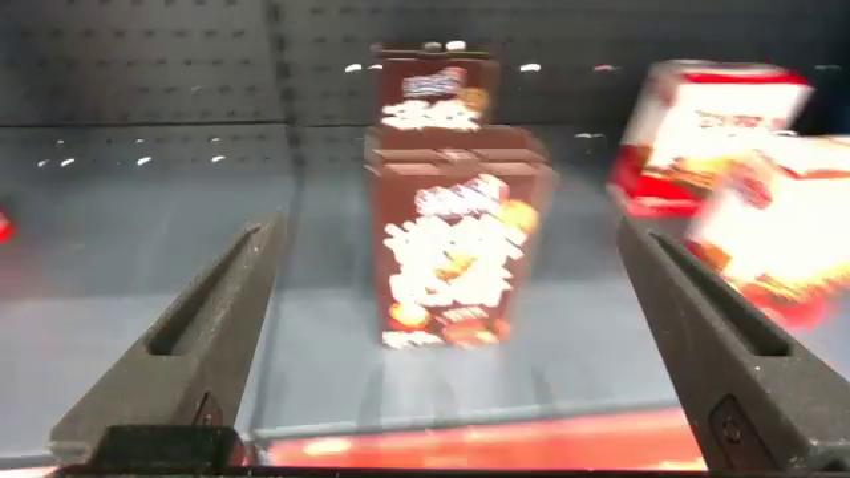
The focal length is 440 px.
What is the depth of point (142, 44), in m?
0.43
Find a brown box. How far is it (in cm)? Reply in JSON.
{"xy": [461, 183], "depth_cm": 22.5}
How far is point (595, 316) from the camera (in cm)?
34.7
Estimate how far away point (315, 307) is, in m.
0.34
